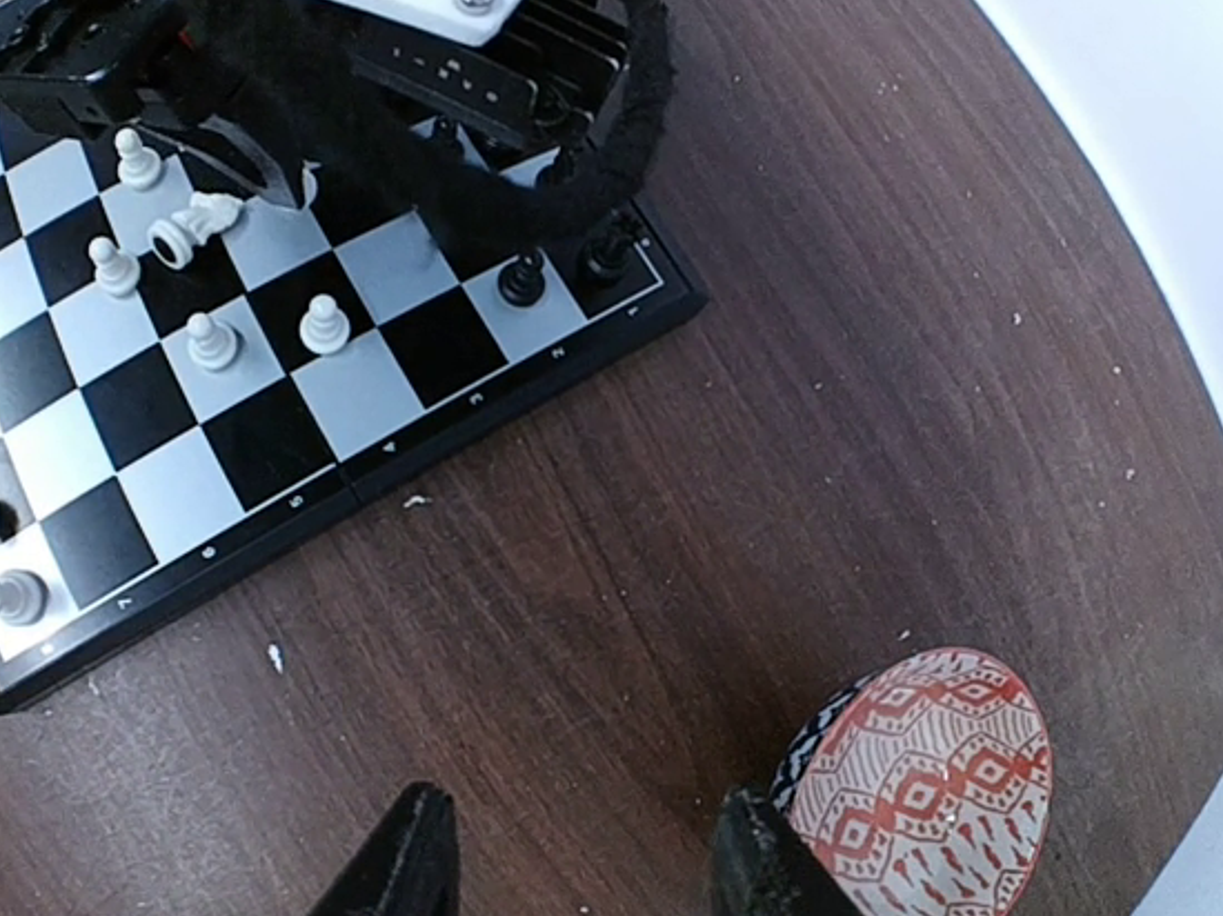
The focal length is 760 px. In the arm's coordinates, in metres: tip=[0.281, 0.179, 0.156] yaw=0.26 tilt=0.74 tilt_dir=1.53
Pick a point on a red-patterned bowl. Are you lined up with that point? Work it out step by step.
Red-patterned bowl: pixel (919, 794)
Spot straight below the gripper: (462, 709)
Error right in the picture ≈ 0.171 m
Error up in the picture ≈ -0.046 m
Picture right, in the arm's axes = (cos(yaw), sin(yaw)) = (cos(0.26), sin(0.26)) = (0.966, 0.257)
Picture up, in the arm's axes = (-sin(yaw), cos(yaw)) = (-0.257, 0.966)
Move = error right × picture right + error up × picture up = 0.171 × (0.966, 0.257) + (-0.046) × (-0.257, 0.966) = (0.177, 0.000) m
Goal = tip + move = (0.281, 0.179) + (0.177, 0.000) = (0.458, 0.179) m
Length of the move = √(0.177² + 0.000²) = 0.177 m
Lined up (within 0.02 m)? 0.177 ≥ 0.02, so no
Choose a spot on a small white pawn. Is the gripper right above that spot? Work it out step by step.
Small white pawn: pixel (325, 327)
Spot straight below the gripper: (462, 709)
Error right in the picture ≈ -0.048 m
Error up in the picture ≈ 0.116 m
Picture right, in the arm's axes = (cos(yaw), sin(yaw)) = (cos(0.26), sin(0.26)) = (0.966, 0.257)
Picture up, in the arm's axes = (-sin(yaw), cos(yaw)) = (-0.257, 0.966)
Move = error right × picture right + error up × picture up = -0.048 × (0.966, 0.257) + 0.116 × (-0.257, 0.966) = (-0.076, 0.100) m
Goal = tip + move = (0.281, 0.179) + (-0.076, 0.100) = (0.205, 0.279) m
Length of the move = √((-0.076)² + 0.100²) = 0.126 m
Lined up (within 0.02 m)? 0.126 ≥ 0.02, so no
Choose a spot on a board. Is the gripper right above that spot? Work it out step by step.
Board: pixel (147, 479)
Spot straight below the gripper: (462, 709)
Error right in the picture ≈ -0.101 m
Error up in the picture ≈ 0.066 m
Picture right, in the arm's axes = (cos(yaw), sin(yaw)) = (cos(0.26), sin(0.26)) = (0.966, 0.257)
Picture up, in the arm's axes = (-sin(yaw), cos(yaw)) = (-0.257, 0.966)
Move = error right × picture right + error up × picture up = -0.101 × (0.966, 0.257) + 0.066 × (-0.257, 0.966) = (-0.115, 0.038) m
Goal = tip + move = (0.281, 0.179) + (-0.115, 0.038) = (0.166, 0.217) m
Length of the move = √((-0.115)² + 0.038²) = 0.121 m
Lined up (within 0.02 m)? 0.121 ≥ 0.02, so no
